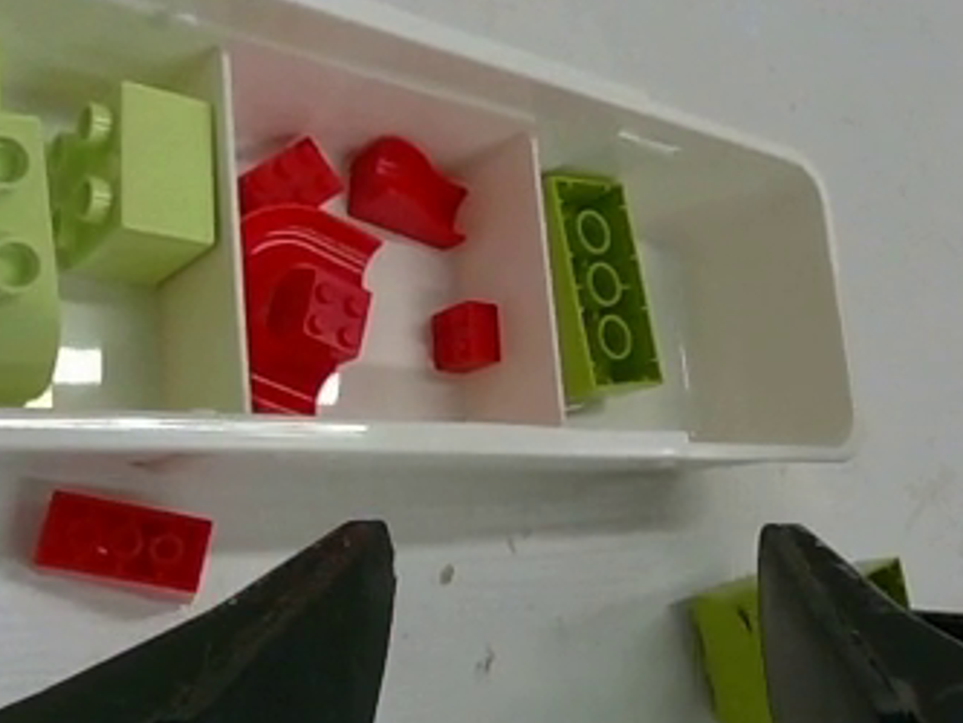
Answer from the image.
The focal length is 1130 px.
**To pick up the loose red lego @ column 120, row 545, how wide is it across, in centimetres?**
Best guess: 1.8 centimetres.

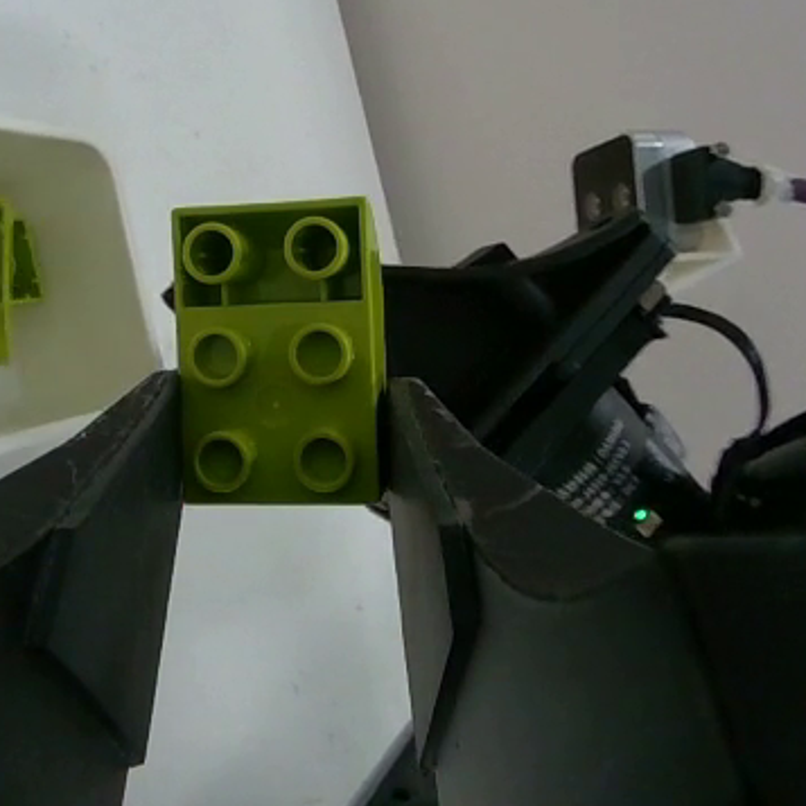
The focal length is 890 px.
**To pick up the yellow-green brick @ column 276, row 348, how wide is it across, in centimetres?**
Best guess: 3.3 centimetres.

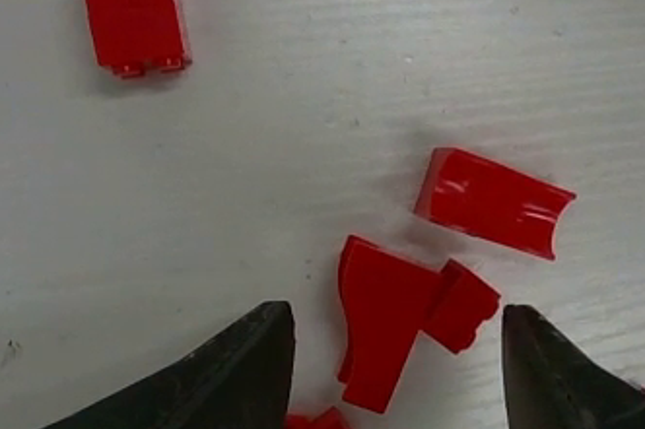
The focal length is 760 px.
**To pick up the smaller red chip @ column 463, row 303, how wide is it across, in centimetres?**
Best guess: 1.6 centimetres.

